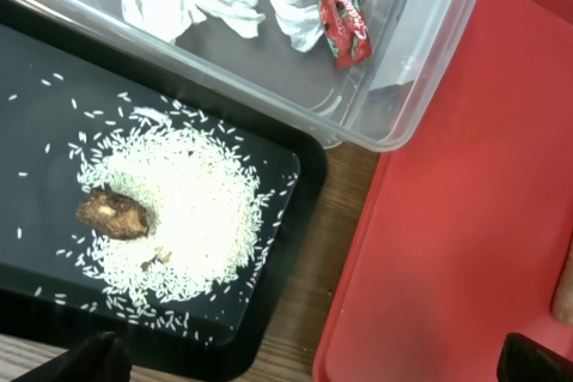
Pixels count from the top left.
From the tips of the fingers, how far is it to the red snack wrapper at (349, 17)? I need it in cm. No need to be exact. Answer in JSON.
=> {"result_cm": 24}
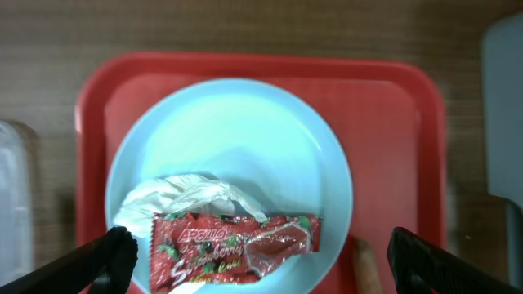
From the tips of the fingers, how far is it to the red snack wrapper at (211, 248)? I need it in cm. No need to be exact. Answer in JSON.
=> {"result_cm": 10}
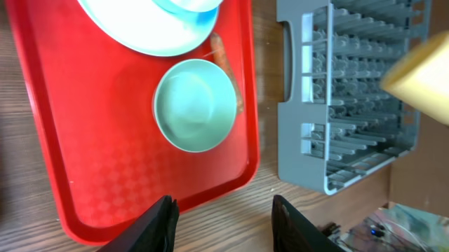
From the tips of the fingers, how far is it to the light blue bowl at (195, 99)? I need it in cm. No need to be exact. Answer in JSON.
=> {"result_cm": 26}
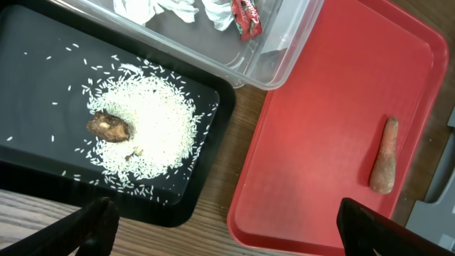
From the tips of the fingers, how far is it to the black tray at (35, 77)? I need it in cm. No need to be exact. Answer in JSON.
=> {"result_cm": 27}
